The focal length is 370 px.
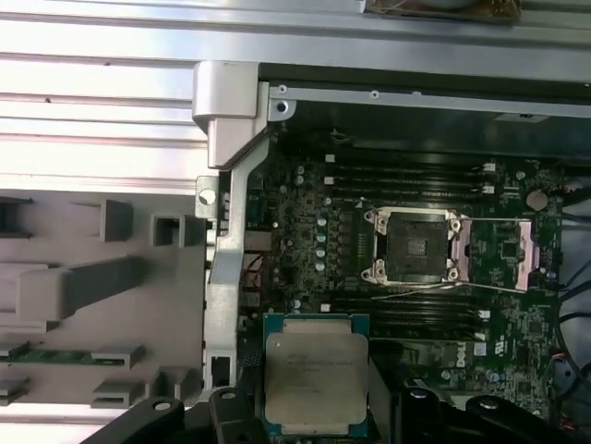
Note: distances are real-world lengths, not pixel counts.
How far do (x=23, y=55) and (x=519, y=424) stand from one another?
0.477 metres

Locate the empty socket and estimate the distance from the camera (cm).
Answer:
(414, 246), 34.8 cm

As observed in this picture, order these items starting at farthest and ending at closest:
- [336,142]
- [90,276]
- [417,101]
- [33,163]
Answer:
1. [33,163]
2. [336,142]
3. [90,276]
4. [417,101]

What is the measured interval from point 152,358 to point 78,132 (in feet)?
0.771

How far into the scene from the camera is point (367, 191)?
0.349 metres

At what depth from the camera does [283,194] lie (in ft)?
1.146

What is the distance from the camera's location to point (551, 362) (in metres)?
0.354

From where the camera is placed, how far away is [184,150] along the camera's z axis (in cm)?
36.2

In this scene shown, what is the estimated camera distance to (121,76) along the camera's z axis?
0.361 metres

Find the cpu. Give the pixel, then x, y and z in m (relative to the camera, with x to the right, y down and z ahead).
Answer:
(316, 368), at (0.009, 0.059, 0.152)

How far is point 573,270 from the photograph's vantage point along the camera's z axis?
1.205ft

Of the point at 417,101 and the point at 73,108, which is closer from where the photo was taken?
the point at 417,101

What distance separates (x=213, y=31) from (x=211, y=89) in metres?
0.209

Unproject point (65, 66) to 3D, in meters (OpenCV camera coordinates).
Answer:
(-0.228, -0.161, 0.360)

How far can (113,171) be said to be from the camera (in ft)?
1.184

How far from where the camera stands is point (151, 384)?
1.068 feet

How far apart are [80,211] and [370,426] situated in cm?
32.7

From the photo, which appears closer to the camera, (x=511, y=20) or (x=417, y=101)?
(x=417, y=101)

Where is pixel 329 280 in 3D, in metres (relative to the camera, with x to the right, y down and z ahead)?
(0.034, 0.051, 0.350)
